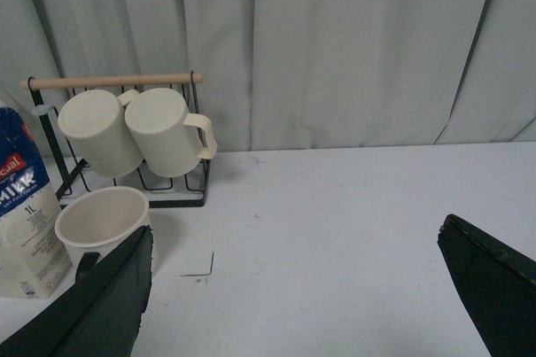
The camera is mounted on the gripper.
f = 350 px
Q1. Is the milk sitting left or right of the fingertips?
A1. left

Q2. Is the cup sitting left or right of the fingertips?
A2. left

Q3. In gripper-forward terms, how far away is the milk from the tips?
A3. 7.0 inches

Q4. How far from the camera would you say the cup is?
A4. 16.5 inches

